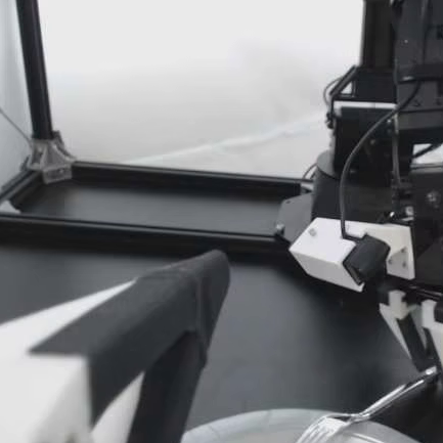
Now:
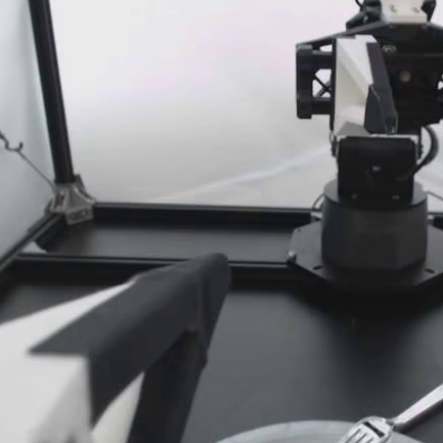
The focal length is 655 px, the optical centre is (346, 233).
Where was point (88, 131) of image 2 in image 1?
[70, 85]
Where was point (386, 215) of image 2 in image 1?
[380, 192]
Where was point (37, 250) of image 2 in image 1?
[11, 209]
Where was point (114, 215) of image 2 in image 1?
[94, 175]
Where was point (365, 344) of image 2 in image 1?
[353, 327]
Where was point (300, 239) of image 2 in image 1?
[289, 212]
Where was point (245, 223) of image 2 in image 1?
[231, 191]
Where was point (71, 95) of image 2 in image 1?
[52, 46]
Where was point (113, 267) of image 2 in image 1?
[92, 232]
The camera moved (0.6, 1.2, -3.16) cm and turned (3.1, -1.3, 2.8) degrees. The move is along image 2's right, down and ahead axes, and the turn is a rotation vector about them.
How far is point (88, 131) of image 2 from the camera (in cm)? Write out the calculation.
Same point in image 1: (70, 85)
Lens distortion: small
Corrected for the turn = (70, 85) rotated by (-3.1, 1.3, -2.8) degrees = (84, 136)
Shift in y = 136 - 131 = 5 px, too small to triangulate
Depth by eye ~ 91.8 cm
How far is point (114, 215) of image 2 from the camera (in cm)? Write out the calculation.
Same point in image 1: (94, 175)
Lens distortion: small
Corrected for the turn = (94, 175) rotated by (-3.1, 1.3, -2.8) degrees = (110, 223)
Shift in y = 223 - 215 = 8 px, too small to triangulate
Depth by eye ~ 91.0 cm
